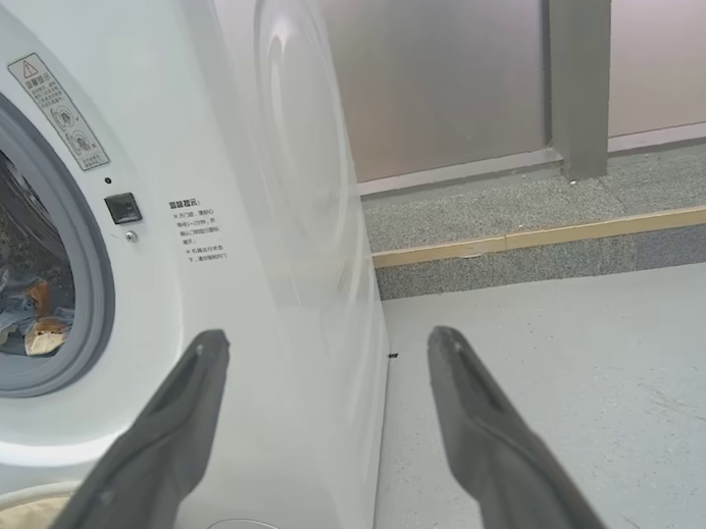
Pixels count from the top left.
| Euclidean the spot at pixel (464, 281)–the kerb at (647, 232) | 14.2 inches |
| closer: the kerb at (647, 232) or the spot at pixel (369, 74) | the kerb at (647, 232) |
| distance between the spot at pixel (172, 133) and the spot at pixel (422, 23) | 39.0 inches |
| depth to the spot at pixel (422, 23) | 45.3 inches |
| measured depth of the spot at pixel (464, 281) | 42.8 inches |
